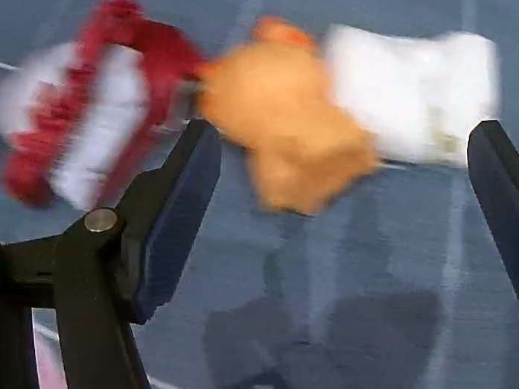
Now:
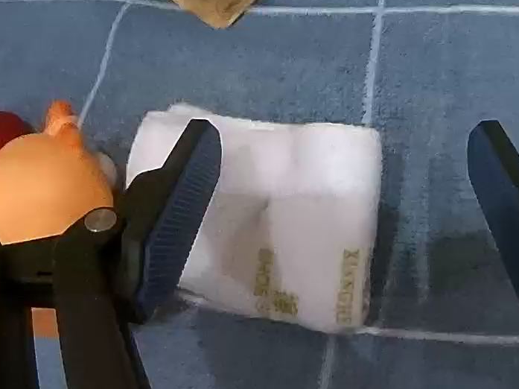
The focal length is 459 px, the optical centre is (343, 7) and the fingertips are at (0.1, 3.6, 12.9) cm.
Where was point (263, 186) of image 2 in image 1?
[428, 70]
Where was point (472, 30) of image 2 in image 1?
out of view
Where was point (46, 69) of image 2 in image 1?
out of view
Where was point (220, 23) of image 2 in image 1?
out of view
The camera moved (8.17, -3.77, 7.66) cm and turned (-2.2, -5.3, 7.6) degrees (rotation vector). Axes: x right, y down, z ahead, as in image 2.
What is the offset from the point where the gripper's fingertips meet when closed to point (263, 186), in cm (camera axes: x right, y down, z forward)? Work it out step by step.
Match in image 1: (428, 70)
Lens distortion: large, but it has little effect on this depth
Without the rotation = (428, 70) rotated by (2.2, 5.3, -7.6) degrees = (479, 39)
Disparity in x = 479 − 263 = 216 px
Pixels from centre = 479 − 343 = 136 px
Depth = (focal length × move right − pixels from centre × move ahead) / disparity = (459 × 8.17 − 136 × 7.66) / 216 = (3750.03 − 1041.76) / 216 = 2708.27 / 216 = 12.5 cm
Right of the camera ≈ -2.3 cm
Down from the camera ≈ 5.2 cm
Offset = (right, down, depth) − fingertips = (-2.3, 5.2, 12.5) − (0.1, 3.6, 12.9) = (-2.4, 1.6, -0.4) cm
If I closed now, would that point be between the fingertips? maybe
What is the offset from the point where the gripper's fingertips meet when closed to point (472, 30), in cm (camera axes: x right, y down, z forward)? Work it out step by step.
Match in image 1: out of view, so can't triangulate
Depth ≈ 17.5 cm
Right of the camera ≈ 5.1 cm
Down from the camera ≈ 0.9 cm
Offset = (right, down, depth) − fingertips = (5.1, 0.9, 17.5) − (0.1, 3.6, 12.9) = (5.0, -2.7, 4.6) cm
If I closed now, would that point be between the fingertips? no
